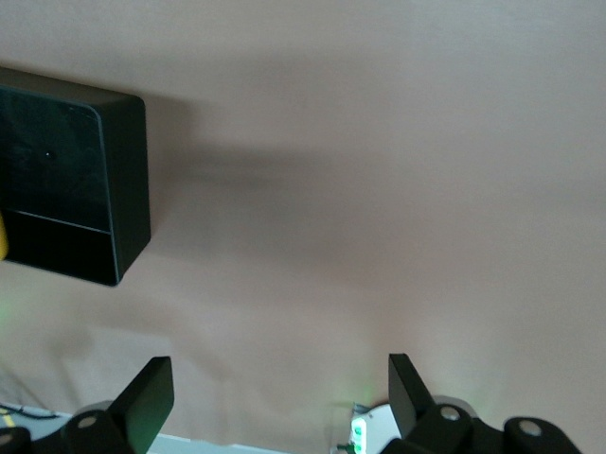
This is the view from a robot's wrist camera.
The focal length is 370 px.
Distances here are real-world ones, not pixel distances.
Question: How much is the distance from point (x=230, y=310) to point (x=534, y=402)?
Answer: 522 mm

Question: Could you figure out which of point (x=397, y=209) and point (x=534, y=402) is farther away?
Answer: point (x=534, y=402)

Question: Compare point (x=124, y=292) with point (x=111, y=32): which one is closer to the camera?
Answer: point (x=111, y=32)

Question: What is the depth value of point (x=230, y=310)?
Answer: 610 mm

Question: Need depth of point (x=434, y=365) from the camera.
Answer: 593 mm

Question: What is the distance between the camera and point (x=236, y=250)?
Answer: 548 mm

